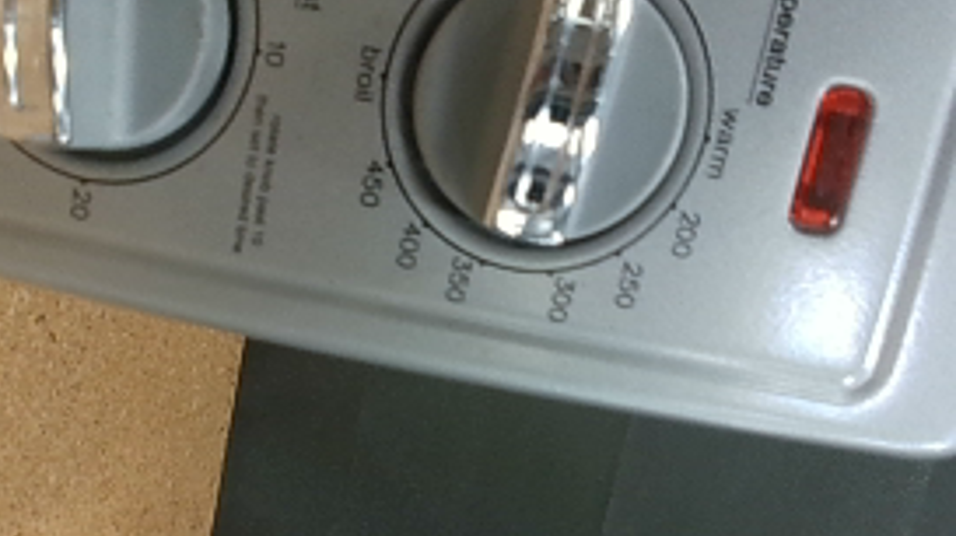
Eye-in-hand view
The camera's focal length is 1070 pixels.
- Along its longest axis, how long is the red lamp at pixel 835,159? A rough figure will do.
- 2 cm.
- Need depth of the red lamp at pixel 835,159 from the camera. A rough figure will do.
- 14 cm.
